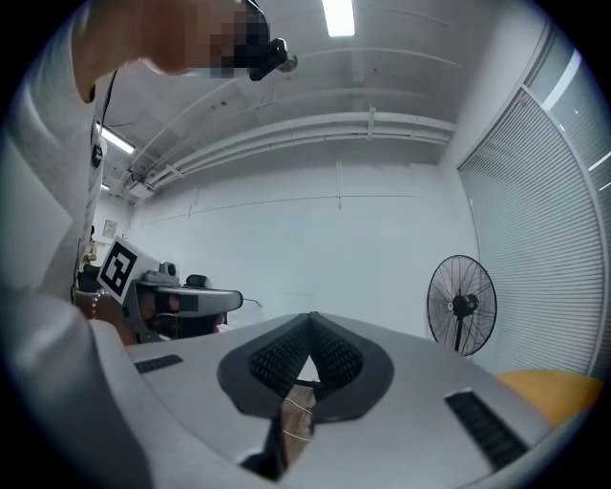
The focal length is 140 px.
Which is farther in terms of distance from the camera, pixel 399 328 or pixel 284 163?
pixel 284 163

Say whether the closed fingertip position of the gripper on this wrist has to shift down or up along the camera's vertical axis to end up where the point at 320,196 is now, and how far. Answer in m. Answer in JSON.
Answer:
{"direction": "up", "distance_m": 0.608}

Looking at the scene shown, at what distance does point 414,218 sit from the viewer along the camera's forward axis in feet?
4.576

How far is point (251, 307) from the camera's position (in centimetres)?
123.8

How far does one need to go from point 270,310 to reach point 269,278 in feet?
1.223

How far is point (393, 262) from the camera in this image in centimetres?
136.4

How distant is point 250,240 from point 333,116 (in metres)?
1.700

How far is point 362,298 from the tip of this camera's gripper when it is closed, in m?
1.465

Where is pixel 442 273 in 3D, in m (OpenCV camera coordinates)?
(1.118, 0.258, 0.942)

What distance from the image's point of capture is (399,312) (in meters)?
1.244

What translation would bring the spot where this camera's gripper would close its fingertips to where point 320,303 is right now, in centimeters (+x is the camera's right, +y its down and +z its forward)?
(13.6, 57.7, 133.8)

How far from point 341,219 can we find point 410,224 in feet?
2.558

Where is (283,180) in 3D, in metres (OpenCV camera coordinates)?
(-0.335, -0.834, 1.870)

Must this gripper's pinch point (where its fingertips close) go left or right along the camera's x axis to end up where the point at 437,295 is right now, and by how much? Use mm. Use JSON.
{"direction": "right", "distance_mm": 1103}

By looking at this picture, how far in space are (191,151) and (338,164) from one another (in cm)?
283.9

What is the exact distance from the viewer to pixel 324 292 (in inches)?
57.43

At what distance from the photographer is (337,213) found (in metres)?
1.605

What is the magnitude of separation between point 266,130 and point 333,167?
3.038 ft

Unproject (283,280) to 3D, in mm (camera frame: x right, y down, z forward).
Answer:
(-276, 421, 1583)

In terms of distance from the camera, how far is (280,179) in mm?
1889

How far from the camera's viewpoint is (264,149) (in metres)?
1.625

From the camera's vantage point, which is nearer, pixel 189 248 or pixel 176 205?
pixel 189 248

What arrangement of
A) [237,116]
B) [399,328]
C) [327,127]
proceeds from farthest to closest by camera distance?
1. [237,116]
2. [327,127]
3. [399,328]

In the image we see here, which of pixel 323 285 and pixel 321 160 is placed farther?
pixel 321 160

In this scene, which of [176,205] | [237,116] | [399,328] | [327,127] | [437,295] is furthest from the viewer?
[176,205]

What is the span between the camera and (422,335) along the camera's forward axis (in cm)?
112.6

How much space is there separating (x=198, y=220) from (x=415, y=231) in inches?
124.24
